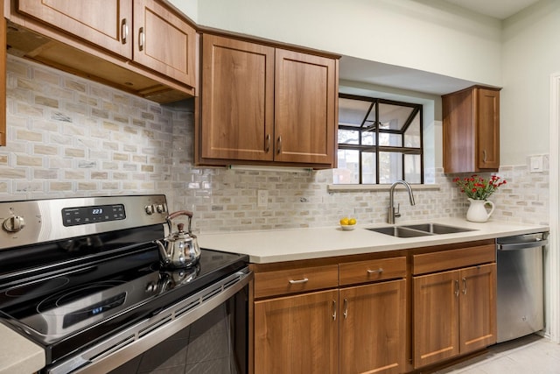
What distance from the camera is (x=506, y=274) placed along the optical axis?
201cm

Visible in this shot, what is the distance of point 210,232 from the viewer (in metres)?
1.90

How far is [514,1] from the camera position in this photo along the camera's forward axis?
226cm

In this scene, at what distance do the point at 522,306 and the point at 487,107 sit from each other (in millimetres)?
1681

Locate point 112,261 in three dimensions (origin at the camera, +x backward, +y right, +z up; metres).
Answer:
(-1.25, -0.76, -0.34)

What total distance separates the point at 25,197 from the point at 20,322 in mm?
652

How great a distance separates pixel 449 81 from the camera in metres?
2.35

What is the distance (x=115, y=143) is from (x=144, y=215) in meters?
0.41

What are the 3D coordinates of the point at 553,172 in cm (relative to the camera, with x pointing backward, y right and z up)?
(-219, 217, 11)

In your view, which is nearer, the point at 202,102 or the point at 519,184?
the point at 202,102

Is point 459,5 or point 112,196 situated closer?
point 112,196

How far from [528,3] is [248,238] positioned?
2.97 m

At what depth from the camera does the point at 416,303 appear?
1677mm

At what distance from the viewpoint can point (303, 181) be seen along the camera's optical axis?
7.08 ft

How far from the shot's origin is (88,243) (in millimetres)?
1199

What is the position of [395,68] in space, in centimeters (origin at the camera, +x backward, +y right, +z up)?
(-208, 87, 89)

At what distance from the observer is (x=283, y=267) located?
4.58 feet

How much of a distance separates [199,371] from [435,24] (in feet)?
8.96

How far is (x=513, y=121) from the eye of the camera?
8.07 feet

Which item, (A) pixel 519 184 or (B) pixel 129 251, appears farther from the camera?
(A) pixel 519 184

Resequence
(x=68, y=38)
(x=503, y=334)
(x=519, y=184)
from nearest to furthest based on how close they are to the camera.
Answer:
(x=68, y=38)
(x=503, y=334)
(x=519, y=184)

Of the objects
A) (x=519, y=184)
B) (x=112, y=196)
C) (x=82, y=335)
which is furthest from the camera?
(x=519, y=184)

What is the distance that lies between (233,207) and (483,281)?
1822mm
